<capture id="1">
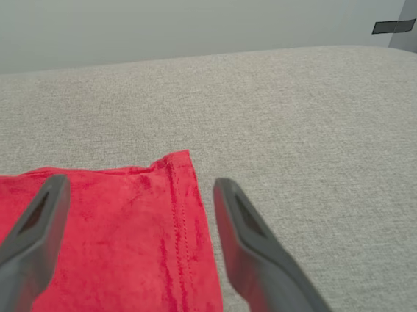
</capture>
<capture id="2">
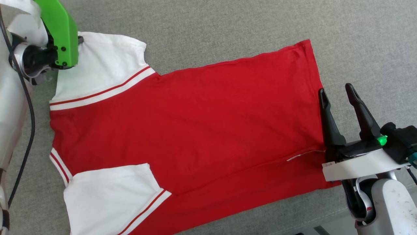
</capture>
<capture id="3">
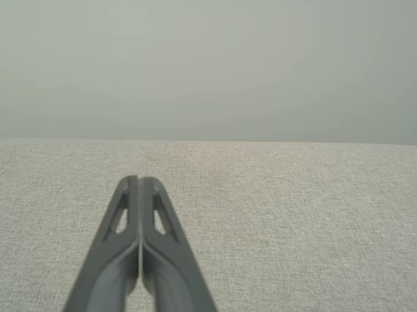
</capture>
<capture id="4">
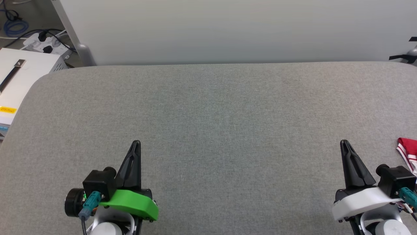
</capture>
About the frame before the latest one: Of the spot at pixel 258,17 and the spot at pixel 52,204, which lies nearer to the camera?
The spot at pixel 52,204
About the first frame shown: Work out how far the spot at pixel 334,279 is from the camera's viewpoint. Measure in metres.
Roughly 0.185m
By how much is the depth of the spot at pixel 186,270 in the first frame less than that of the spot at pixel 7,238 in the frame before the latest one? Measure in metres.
0.096m
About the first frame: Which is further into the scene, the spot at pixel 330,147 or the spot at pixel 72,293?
The spot at pixel 330,147
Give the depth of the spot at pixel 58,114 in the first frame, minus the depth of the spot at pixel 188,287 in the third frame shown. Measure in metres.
0.202m
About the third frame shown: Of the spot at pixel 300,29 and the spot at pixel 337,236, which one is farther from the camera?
The spot at pixel 300,29
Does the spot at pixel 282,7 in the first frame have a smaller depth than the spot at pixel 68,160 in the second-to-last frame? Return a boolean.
False
